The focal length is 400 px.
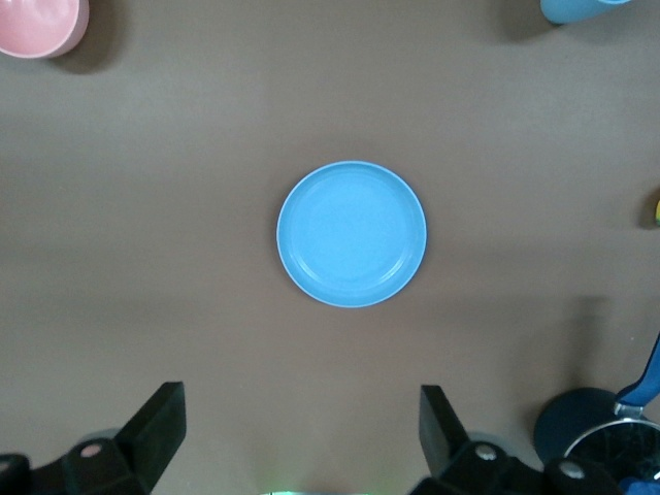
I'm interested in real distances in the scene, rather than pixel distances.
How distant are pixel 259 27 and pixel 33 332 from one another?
0.55 m

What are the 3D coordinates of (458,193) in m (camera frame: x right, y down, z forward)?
(0.170, -0.075, 0.538)

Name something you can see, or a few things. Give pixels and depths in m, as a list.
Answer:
- blue plate (350,233): 0.546 m

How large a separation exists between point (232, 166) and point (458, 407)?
489 mm

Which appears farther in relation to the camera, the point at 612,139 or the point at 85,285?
the point at 85,285

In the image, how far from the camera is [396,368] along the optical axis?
59.7 centimetres

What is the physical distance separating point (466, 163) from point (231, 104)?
318mm

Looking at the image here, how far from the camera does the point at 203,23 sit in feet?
1.62

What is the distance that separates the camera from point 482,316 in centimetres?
57.7

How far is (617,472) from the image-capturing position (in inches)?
20.65

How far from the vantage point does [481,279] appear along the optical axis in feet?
1.85

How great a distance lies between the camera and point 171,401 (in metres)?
0.14

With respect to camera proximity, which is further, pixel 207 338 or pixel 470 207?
pixel 207 338

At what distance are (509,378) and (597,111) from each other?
39.2 cm

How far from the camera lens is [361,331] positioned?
1.918ft

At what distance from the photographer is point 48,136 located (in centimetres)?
52.8

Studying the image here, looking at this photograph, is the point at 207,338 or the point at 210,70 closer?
the point at 210,70

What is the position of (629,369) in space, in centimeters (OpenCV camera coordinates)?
(44.6, 18.1, 59.4)
